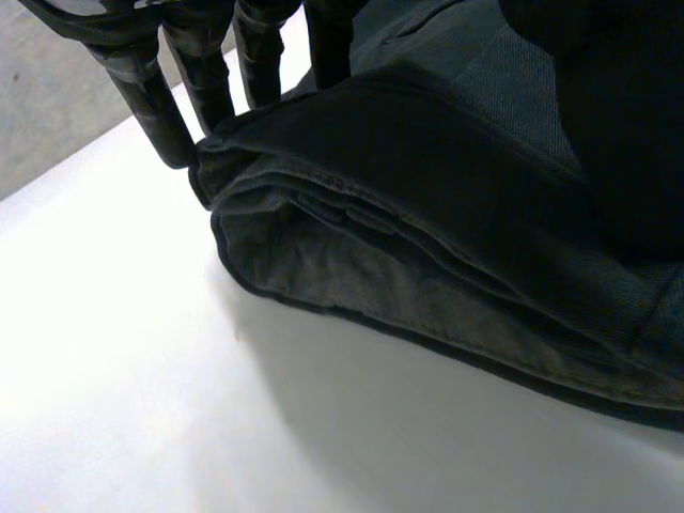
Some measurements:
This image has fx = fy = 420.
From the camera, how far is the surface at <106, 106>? 544 millimeters
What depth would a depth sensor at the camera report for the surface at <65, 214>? 459 millimeters
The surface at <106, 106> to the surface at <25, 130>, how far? 98 millimeters
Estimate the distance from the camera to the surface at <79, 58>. 510 millimeters
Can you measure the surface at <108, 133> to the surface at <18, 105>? 96 millimeters
